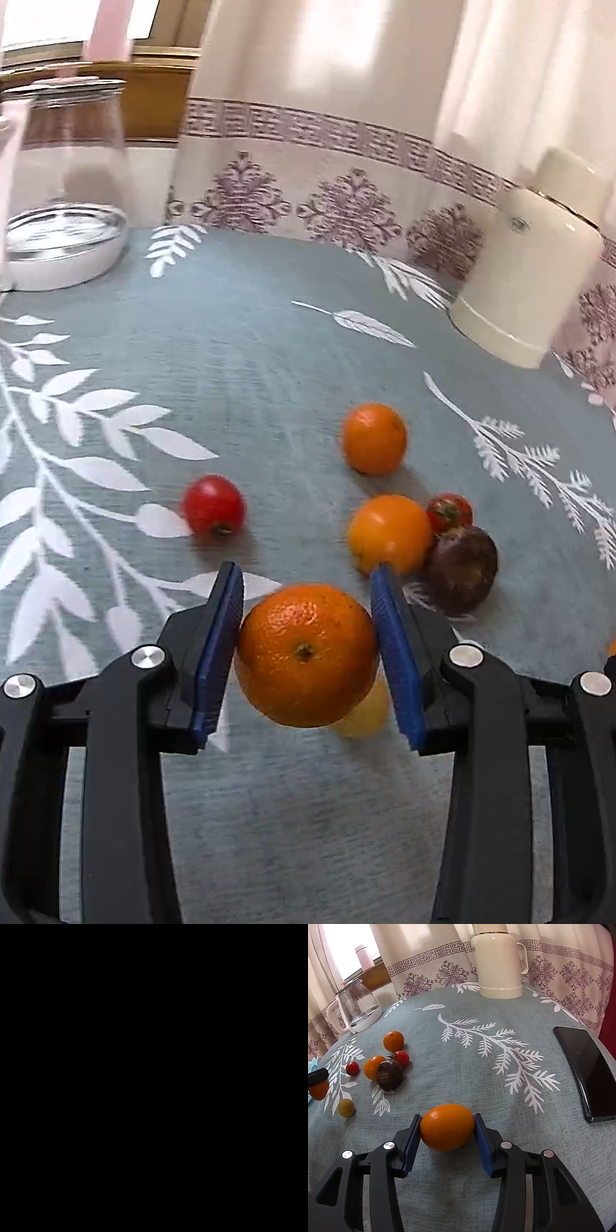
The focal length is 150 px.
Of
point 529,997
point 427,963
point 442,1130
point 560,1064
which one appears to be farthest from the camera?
point 427,963

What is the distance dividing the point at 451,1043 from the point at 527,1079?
0.419 feet

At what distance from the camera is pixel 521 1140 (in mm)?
113

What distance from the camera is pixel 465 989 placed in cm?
42.1

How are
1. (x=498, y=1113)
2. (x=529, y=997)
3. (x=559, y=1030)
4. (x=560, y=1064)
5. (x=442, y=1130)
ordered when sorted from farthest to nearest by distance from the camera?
(x=529, y=997), (x=559, y=1030), (x=560, y=1064), (x=498, y=1113), (x=442, y=1130)

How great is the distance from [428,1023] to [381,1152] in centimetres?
27.6

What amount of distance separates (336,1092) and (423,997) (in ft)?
1.343

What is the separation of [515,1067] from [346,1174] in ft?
0.603

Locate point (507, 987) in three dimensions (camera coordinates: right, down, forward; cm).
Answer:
(11.9, -22.5, 30.6)

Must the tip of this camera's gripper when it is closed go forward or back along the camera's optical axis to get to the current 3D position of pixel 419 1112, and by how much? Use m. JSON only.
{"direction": "forward", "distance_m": 0.025}

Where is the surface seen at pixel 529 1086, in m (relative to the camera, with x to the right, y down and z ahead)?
(0.075, 0.009, 0.149)

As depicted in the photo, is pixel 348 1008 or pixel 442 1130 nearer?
pixel 442 1130

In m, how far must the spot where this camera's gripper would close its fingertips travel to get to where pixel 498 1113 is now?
0.049

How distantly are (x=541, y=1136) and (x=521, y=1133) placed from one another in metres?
0.020

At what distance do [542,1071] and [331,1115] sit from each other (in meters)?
0.331

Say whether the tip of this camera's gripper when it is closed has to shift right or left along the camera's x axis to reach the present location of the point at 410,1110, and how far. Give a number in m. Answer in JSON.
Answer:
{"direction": "left", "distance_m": 0.047}

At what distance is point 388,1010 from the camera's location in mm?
471

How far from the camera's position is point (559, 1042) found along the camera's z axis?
7.34 inches

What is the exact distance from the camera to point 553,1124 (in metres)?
0.115

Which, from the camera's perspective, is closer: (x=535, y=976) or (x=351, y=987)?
(x=351, y=987)

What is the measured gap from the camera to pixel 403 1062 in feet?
0.668

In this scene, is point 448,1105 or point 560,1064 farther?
point 560,1064

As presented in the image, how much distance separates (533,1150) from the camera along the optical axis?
0.341 ft

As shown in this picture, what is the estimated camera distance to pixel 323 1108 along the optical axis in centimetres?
18.7

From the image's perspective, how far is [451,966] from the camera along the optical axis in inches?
17.91

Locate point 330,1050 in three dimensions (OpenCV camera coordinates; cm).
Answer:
(-48.9, -10.8, 37.4)

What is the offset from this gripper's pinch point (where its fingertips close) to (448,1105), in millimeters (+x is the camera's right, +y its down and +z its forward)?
(1, -17, -15)
